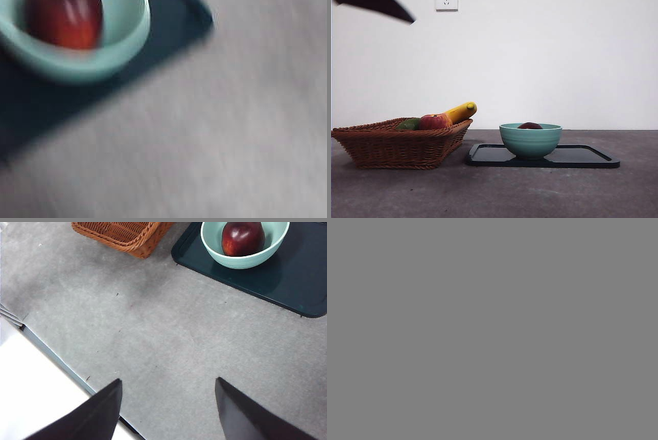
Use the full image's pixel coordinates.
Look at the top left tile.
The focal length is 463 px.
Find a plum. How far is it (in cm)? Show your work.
Pixel: (64, 9)
Endpoints: (25, 9), (102, 9)
Apparent size = 102 − 25 = 77 px
Real size ≈ 5.6 cm
Depth = focal length × real size / apparent size = 463 × 5.6 / 77 = 33.7 cm
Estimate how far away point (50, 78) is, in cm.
37.0
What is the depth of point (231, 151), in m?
0.417
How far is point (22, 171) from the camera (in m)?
0.333
